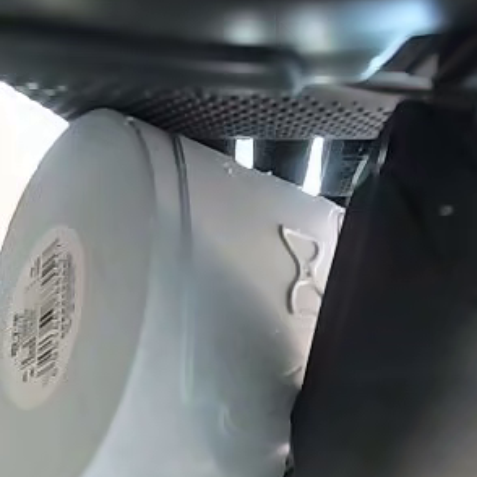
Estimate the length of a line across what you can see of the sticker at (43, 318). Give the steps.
Actual span ~ 3.0 cm
Edges: (29, 407), (59, 226)
Span in the image = sqrt((59 - 29)**2 + (407 - 226)**2) = 183 px
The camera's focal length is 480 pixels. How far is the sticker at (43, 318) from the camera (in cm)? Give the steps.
Depth = focal length * actual span / span in the image = 480 * 3.0 / 183 = 7.9 cm
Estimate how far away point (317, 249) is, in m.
0.08
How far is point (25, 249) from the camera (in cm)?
9.2
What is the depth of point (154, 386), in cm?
6.3
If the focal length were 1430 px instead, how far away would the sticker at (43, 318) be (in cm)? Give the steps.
Depth = focal length * actual span / span in the image = 1430 * 3.0 / 183 = 23.4 cm
